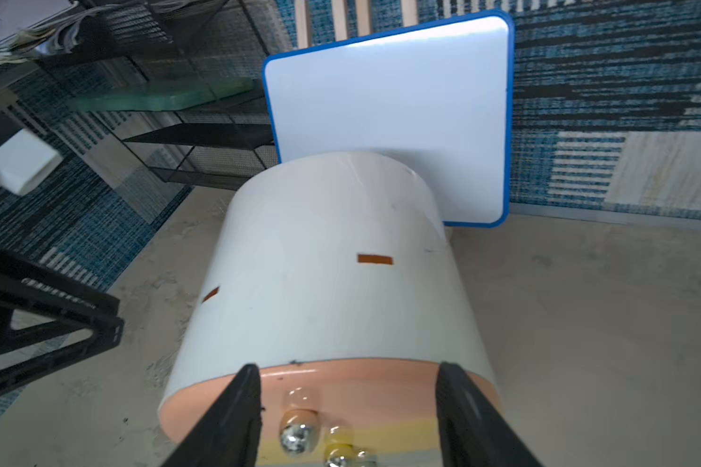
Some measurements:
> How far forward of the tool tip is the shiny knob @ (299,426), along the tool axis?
Approx. 4.0 cm.
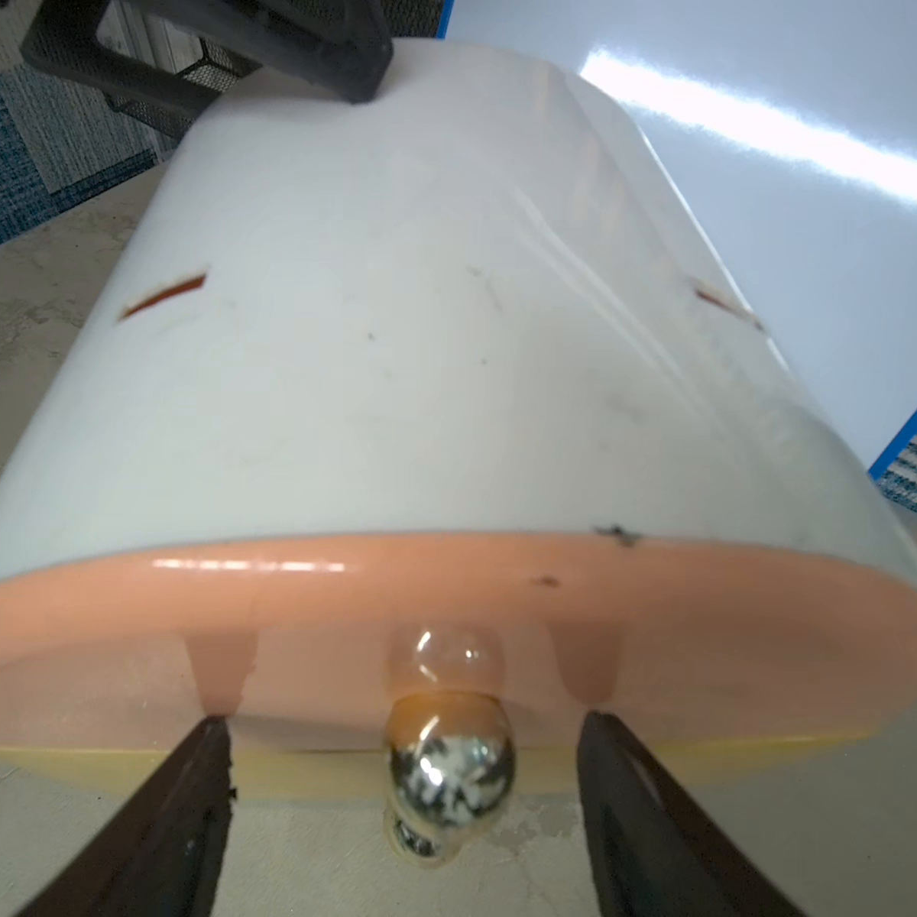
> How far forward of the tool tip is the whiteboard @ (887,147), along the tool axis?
Approx. 19.0 cm.
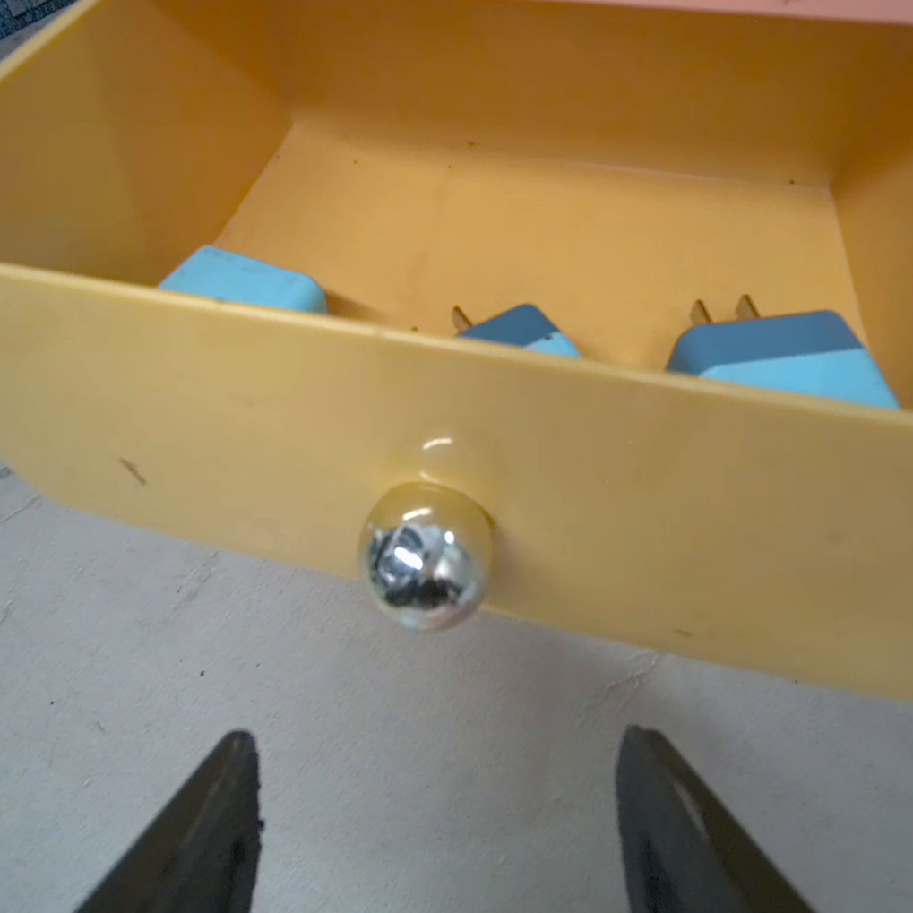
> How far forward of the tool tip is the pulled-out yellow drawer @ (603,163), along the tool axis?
Approx. 15.4 cm.
